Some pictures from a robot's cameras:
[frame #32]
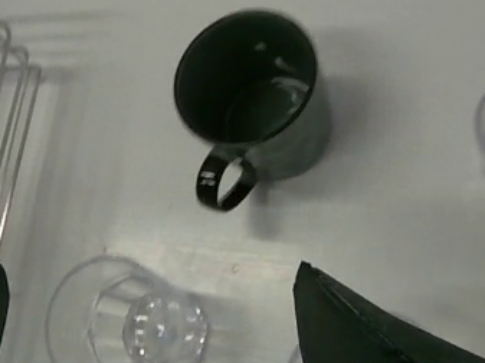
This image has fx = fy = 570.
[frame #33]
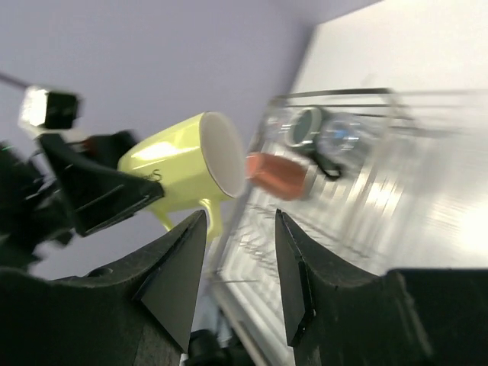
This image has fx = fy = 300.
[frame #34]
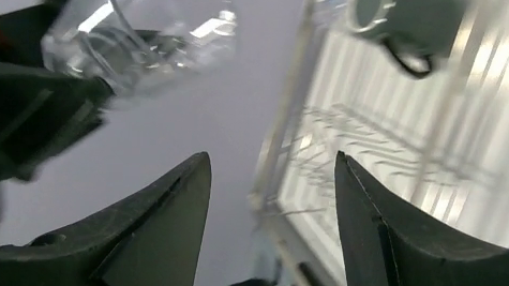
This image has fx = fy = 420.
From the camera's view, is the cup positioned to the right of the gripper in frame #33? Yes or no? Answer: No
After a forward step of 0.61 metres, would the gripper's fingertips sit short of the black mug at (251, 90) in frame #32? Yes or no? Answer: No
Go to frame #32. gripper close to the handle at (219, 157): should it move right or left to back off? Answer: Left
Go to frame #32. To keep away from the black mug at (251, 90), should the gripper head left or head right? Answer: Left
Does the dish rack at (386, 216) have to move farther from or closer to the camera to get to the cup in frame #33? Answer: Closer
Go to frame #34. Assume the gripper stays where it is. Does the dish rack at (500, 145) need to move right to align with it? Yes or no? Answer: No
